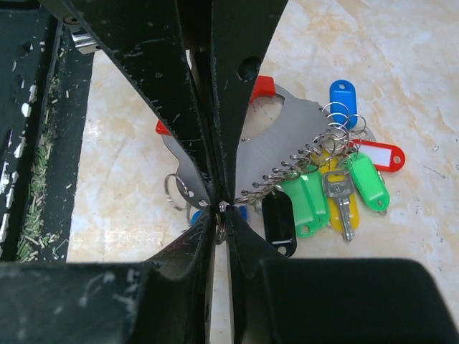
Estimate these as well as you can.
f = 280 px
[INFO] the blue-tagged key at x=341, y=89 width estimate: 2 centimeters
